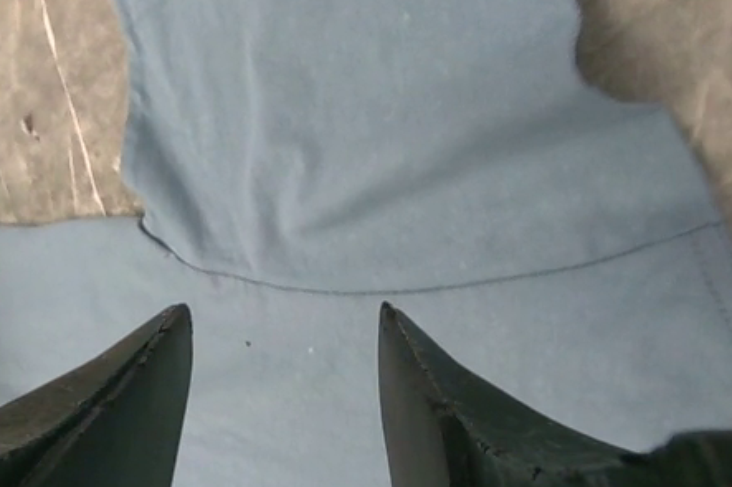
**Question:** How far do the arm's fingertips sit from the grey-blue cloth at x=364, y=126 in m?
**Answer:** 0.100 m

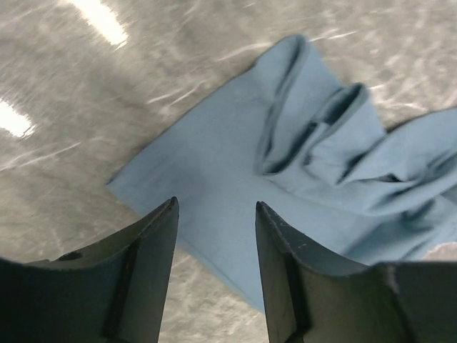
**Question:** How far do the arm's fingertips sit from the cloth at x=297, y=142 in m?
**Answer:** 0.121 m

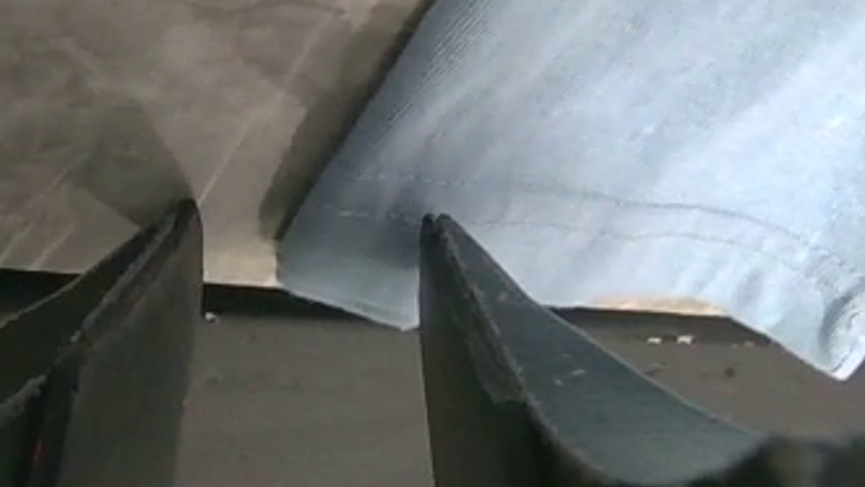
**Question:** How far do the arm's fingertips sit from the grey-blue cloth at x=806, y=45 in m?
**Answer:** 0.092 m

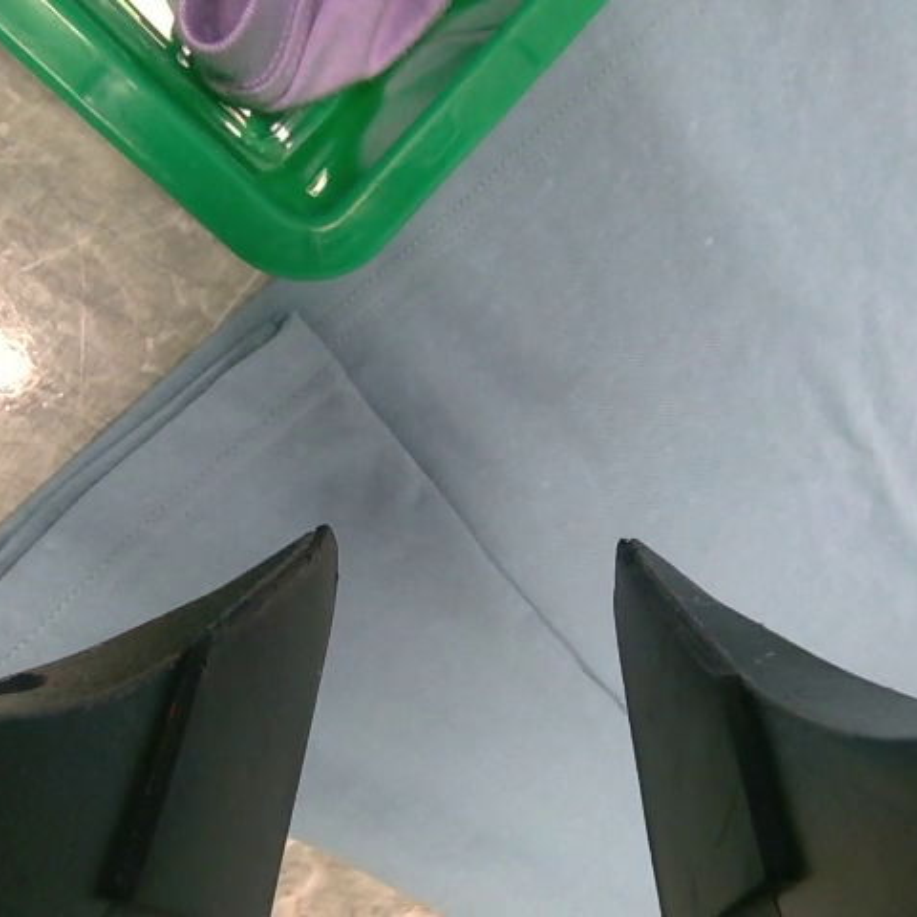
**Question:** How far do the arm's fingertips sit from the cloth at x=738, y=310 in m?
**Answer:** 0.158 m

